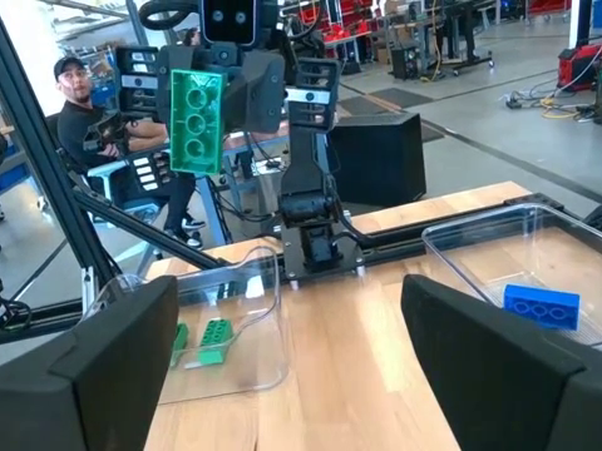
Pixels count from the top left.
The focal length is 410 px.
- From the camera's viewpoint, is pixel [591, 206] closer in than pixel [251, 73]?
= no
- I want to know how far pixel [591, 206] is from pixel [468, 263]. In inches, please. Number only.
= 83.7
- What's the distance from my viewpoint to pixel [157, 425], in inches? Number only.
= 17.6
